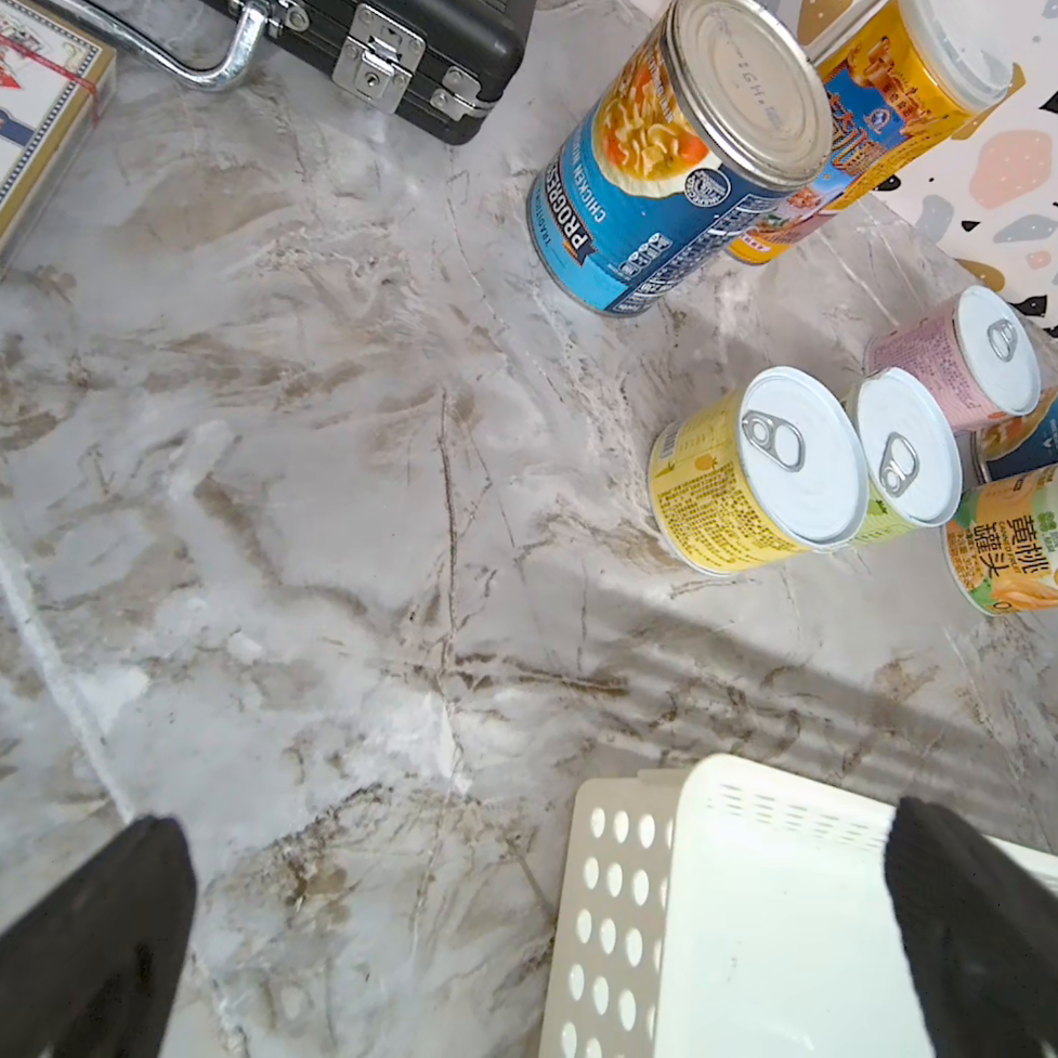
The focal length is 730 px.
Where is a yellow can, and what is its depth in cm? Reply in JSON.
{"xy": [759, 482], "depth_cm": 29.1}
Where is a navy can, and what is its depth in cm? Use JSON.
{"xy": [708, 134], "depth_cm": 26.3}
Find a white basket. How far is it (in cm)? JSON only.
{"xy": [773, 969], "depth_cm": 29.5}
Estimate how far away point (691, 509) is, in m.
0.32
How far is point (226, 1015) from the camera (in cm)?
20.7
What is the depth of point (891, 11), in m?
0.32
